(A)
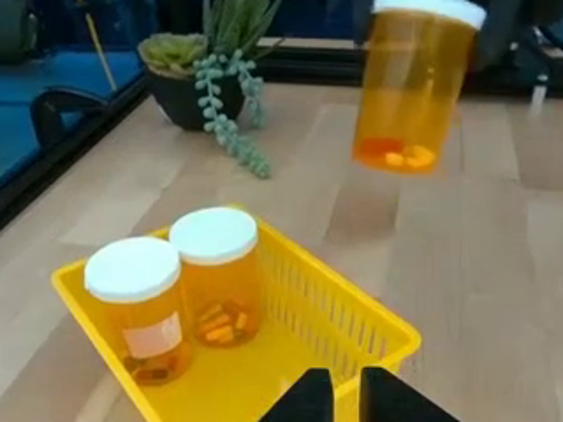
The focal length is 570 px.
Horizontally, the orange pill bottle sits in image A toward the right.
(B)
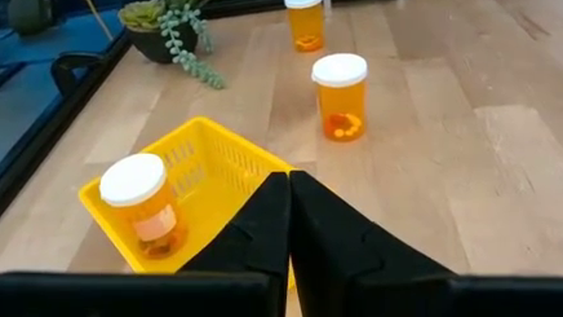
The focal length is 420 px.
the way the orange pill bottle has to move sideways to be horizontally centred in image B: right.
